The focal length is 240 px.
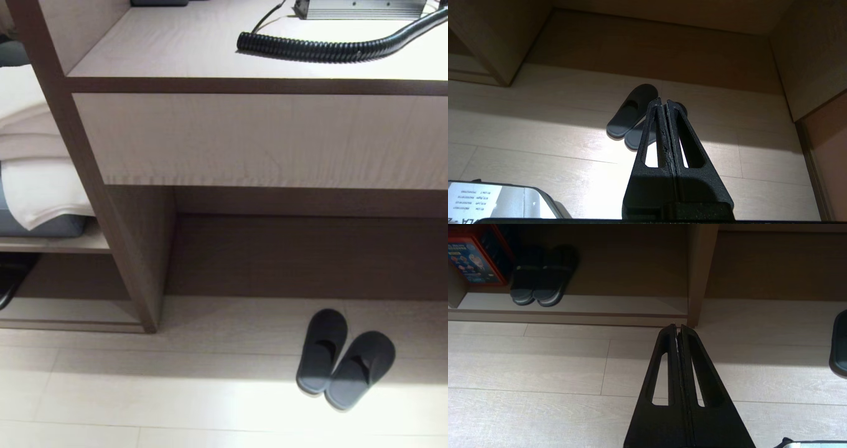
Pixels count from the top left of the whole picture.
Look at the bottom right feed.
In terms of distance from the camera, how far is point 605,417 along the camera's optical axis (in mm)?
702

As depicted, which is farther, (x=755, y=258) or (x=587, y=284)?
(x=755, y=258)

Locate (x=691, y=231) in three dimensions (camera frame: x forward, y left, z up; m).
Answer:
(0.771, -0.139, 0.328)

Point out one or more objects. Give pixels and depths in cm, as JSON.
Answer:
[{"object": "pale base board", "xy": [602, 306], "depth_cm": 82.3}]

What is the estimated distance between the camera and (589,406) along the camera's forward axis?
0.723 meters

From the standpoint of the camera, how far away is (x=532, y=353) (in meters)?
0.828

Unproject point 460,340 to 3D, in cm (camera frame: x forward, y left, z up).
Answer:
(86.9, 65.2, -1.4)

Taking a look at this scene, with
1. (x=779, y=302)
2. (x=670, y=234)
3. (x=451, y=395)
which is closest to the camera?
(x=451, y=395)

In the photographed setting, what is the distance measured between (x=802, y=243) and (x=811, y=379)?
635 millimetres

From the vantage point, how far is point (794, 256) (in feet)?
3.254

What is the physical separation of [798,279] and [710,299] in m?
0.363

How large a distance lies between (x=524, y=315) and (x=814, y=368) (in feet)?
3.164

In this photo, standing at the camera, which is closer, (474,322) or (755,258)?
(474,322)

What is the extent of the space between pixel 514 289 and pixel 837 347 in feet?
3.535

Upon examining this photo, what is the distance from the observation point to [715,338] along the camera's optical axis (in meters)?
0.819

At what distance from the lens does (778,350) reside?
0.780 metres

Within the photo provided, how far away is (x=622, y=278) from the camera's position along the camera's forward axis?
0.882 metres

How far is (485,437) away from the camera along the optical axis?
691mm
